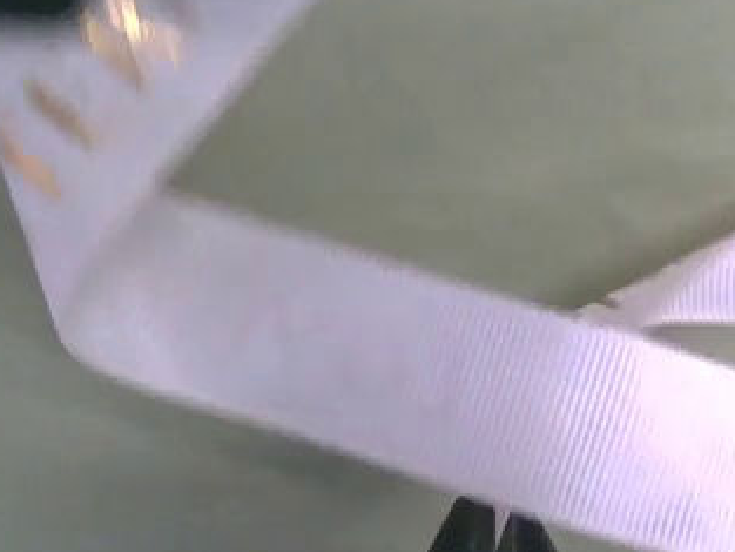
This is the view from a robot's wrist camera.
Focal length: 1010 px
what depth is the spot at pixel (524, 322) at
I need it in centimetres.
It's 12.6 centimetres away.
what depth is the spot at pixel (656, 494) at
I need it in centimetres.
It's 12.3 centimetres away.
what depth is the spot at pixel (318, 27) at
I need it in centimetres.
It's 11.9 centimetres away.
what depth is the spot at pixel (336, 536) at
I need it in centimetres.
It's 16.0 centimetres away.
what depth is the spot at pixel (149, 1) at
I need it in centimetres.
It's 11.3 centimetres away.
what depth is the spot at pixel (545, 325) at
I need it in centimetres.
It's 12.6 centimetres away.
